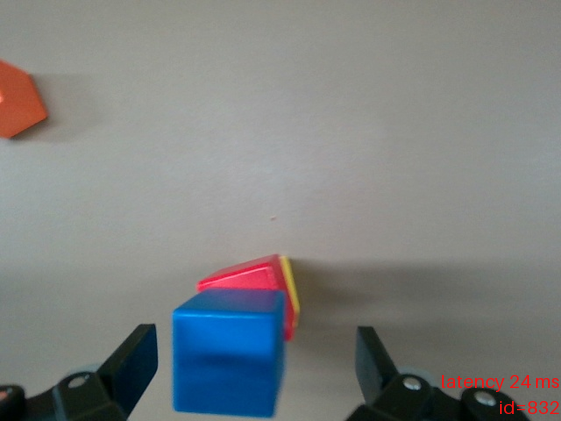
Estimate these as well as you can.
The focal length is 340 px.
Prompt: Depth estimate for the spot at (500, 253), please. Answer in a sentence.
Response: Measured from the camera, the spot at (500, 253) is 11.1 inches away.

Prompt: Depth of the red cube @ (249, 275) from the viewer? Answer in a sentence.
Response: The scene depth at the red cube @ (249, 275) is 8.0 inches.

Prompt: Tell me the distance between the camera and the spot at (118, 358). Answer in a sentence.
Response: The camera sees the spot at (118, 358) at a depth of 4.7 inches.

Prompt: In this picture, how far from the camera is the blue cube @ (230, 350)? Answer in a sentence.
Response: The camera is separated from the blue cube @ (230, 350) by 5.6 inches.

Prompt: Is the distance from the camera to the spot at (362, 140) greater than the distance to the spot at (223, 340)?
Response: Yep.

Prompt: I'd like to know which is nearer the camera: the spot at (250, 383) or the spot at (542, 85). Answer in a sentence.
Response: Looking at the spot at (250, 383) and the spot at (542, 85), the camera sits closer to the spot at (250, 383).

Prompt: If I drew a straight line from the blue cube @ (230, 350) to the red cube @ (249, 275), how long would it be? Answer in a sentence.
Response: The segment joining the blue cube @ (230, 350) and the red cube @ (249, 275) has a length of 2.6 inches.

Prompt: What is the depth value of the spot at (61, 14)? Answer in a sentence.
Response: The distance from the camera to the spot at (61, 14) comes out to 12.7 inches.

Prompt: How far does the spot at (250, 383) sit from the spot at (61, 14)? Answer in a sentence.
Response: The direct distance between the spot at (61, 14) and the spot at (250, 383) works out to 14.8 inches.

